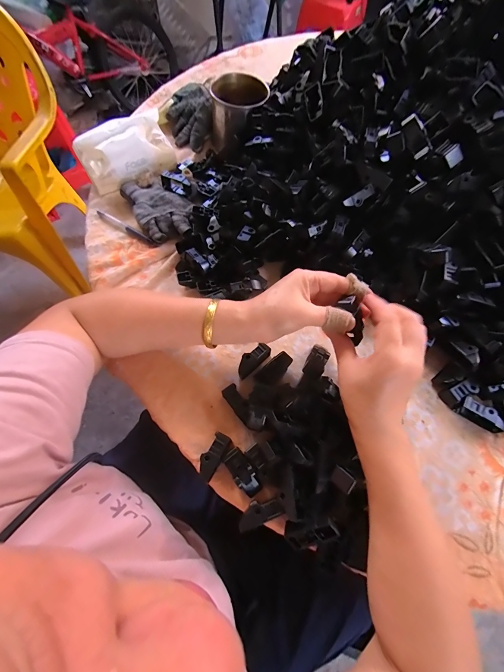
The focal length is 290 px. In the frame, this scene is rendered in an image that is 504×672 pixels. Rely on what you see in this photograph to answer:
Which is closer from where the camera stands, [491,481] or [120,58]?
[491,481]

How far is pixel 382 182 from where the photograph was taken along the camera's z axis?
0.36m

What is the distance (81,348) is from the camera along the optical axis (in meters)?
0.29

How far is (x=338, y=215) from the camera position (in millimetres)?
380

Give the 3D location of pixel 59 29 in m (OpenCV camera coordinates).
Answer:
(-0.991, -1.577, 1.489)

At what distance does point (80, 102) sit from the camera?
5.694 feet

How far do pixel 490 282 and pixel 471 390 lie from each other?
0.13 m

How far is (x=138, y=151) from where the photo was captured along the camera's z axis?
45.8 centimetres

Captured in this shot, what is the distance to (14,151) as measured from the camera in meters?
0.82

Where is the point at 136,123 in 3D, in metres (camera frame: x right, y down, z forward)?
(-0.184, -0.338, 0.461)

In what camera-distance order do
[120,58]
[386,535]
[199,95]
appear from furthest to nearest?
[120,58] > [199,95] > [386,535]

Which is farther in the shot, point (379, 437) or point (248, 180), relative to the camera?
point (248, 180)

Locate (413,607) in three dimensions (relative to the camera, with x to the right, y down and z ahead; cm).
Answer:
(13.4, 22.6, 24.1)

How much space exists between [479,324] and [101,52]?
241.4cm

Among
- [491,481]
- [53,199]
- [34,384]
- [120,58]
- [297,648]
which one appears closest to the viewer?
[34,384]

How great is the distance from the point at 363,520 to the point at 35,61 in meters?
1.39

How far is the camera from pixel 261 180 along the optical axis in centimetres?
40.2

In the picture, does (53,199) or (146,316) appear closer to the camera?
(146,316)

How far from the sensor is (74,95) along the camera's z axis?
66.32 inches

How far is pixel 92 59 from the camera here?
5.533ft

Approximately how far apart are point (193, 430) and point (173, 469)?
0.385 ft

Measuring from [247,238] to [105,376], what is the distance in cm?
91.4

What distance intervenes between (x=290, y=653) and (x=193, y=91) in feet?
3.03
